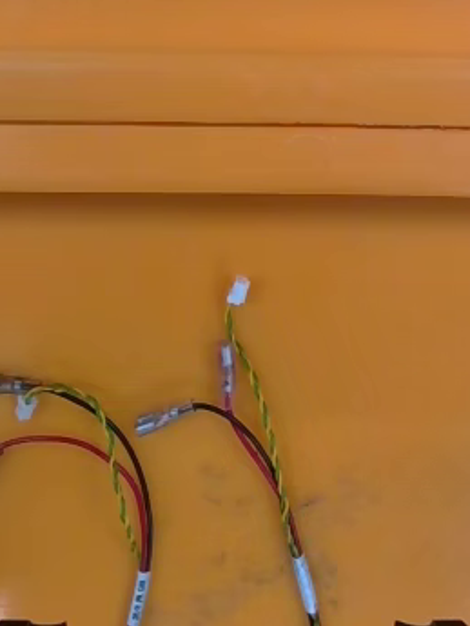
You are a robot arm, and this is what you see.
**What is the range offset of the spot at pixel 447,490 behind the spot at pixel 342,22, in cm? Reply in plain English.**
The spot at pixel 447,490 is farther by 4.1 cm.

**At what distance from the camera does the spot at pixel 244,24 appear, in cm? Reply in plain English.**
Somewhere near 21.2 cm.

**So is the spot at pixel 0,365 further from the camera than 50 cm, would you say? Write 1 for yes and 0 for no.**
0

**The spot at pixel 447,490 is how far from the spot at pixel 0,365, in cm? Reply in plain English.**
Best guess: 16.0 cm.

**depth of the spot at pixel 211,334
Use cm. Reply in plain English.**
Maybe 23.6 cm.

